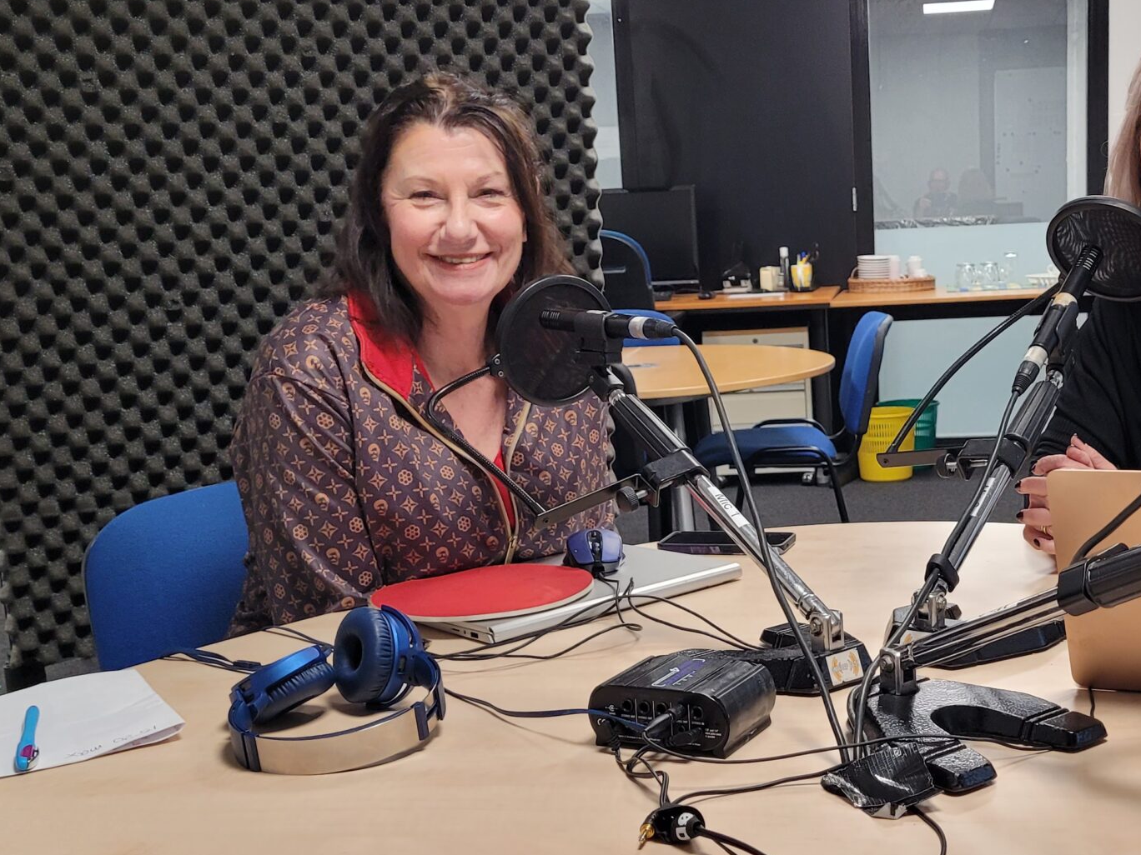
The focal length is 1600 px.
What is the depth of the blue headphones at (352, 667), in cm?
124.8
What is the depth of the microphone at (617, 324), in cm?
143.8
